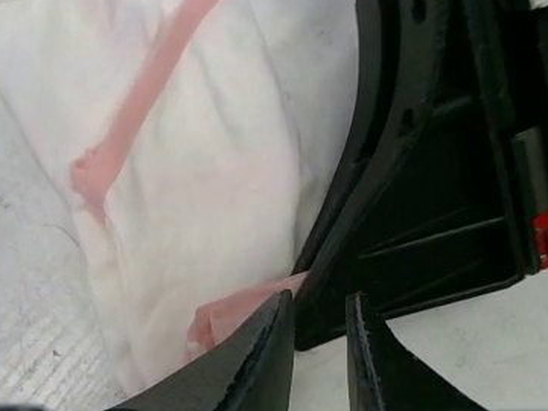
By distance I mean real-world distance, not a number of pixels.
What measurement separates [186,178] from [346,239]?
66 mm

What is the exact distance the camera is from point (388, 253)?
7.51 inches

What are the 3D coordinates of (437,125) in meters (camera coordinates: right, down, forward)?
(0.050, -0.024, 0.178)

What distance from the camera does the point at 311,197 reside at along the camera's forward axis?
0.789ft

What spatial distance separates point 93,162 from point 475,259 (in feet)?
0.445

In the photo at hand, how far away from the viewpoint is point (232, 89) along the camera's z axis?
0.231 m

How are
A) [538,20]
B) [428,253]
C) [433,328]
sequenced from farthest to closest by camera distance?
[433,328] > [428,253] > [538,20]

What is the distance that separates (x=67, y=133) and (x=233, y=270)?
0.250 feet

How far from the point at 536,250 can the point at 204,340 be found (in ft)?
0.372

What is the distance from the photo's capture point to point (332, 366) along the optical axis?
0.220m

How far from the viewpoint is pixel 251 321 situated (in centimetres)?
12.0

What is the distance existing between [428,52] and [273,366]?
107 mm

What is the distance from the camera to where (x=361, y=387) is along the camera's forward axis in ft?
0.286

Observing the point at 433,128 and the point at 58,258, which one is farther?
the point at 58,258

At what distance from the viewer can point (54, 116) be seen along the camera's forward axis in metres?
0.224

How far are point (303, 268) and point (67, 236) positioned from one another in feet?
0.265

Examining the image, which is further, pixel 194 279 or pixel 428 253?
pixel 194 279

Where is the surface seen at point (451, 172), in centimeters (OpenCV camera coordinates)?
(5.7, -1.0, 18.7)

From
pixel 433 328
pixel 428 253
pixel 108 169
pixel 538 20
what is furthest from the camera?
pixel 433 328

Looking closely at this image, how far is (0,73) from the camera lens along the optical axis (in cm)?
22.4

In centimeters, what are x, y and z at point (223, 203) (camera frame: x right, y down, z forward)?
(-1.8, -0.1, 22.2)

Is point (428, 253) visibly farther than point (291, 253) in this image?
No

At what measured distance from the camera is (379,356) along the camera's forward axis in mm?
96
